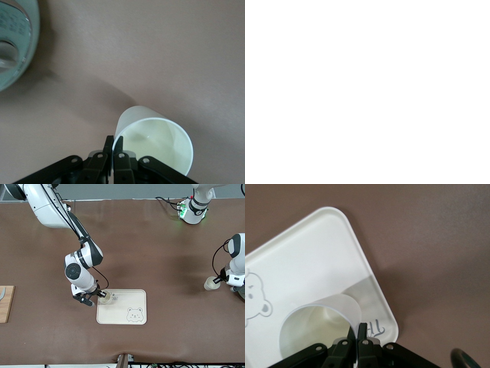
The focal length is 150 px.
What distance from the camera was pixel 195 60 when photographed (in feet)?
0.770

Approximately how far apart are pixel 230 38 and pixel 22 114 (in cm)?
37.0

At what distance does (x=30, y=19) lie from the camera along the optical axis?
0.190m

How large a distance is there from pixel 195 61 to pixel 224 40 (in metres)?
0.053

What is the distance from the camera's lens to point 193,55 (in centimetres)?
23.4

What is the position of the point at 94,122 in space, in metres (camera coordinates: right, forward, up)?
(-0.051, 0.258, -0.049)

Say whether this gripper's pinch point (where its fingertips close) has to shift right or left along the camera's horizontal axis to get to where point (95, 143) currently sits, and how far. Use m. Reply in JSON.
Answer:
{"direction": "left", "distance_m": 0.040}

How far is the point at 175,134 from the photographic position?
0.179m

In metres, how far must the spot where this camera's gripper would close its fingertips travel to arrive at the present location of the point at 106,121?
0.095

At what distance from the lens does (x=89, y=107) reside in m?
0.255

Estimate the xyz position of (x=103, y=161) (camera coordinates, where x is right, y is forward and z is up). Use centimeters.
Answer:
(-1.5, 11.3, -5.2)

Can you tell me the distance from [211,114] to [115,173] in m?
0.215

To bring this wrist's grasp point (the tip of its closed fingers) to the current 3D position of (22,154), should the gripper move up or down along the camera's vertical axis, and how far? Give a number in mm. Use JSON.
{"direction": "down", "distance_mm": 52}

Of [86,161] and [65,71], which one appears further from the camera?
[65,71]

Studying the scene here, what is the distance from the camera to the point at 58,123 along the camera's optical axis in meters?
0.262

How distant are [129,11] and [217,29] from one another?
13.9 centimetres

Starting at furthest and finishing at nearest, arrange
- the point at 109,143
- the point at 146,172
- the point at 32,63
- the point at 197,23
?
1. the point at 32,63
2. the point at 197,23
3. the point at 109,143
4. the point at 146,172

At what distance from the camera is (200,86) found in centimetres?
23.9

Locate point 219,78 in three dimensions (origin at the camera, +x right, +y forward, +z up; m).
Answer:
(0.154, 0.236, 0.024)

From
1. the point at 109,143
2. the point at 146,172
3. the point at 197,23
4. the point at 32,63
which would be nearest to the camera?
the point at 146,172

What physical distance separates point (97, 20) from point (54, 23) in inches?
2.84

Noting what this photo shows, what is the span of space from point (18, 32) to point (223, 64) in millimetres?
289

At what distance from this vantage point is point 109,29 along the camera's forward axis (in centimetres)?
23.6

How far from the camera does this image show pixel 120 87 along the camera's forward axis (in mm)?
247

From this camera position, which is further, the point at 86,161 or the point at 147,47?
the point at 147,47

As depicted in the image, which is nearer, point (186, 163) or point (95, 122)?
point (186, 163)

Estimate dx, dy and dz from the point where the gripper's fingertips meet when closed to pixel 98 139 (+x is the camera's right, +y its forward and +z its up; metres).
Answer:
(-0.034, 0.098, -0.019)
